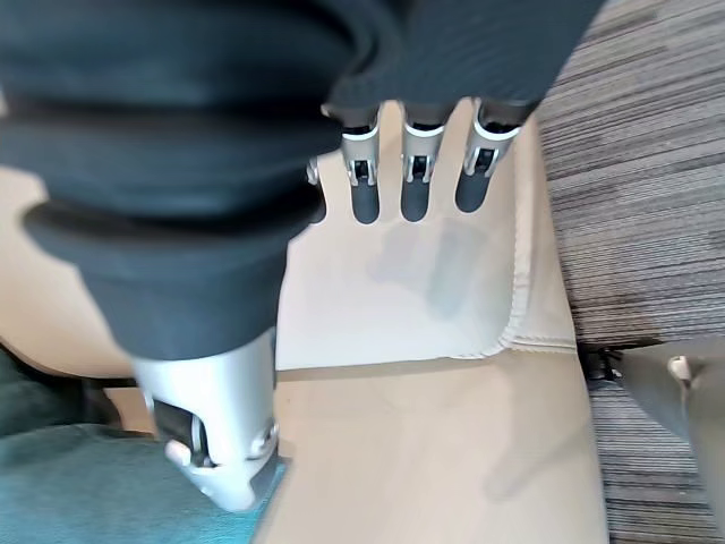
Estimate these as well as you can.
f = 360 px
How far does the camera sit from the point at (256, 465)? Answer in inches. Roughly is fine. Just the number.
3
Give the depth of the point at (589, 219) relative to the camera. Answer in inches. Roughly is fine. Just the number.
22
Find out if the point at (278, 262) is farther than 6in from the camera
No.
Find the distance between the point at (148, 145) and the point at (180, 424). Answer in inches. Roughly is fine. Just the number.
2
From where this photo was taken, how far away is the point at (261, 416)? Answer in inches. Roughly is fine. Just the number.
3
